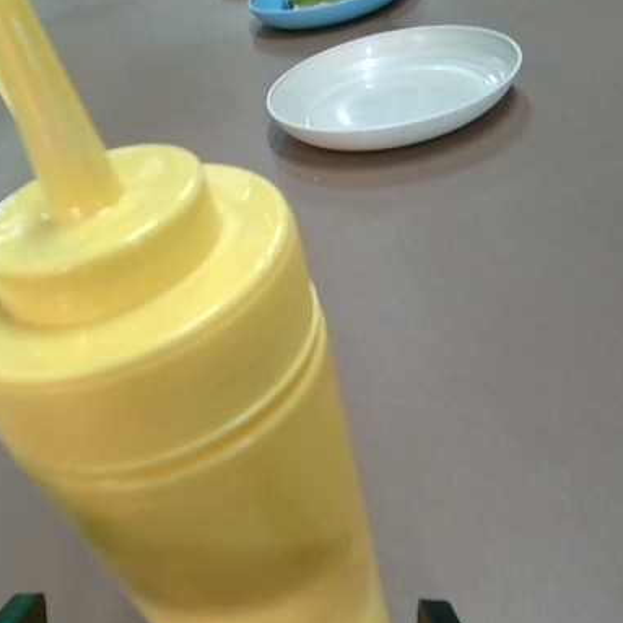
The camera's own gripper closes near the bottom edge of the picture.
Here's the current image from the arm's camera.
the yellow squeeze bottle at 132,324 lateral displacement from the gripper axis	Left: 0.010 m.
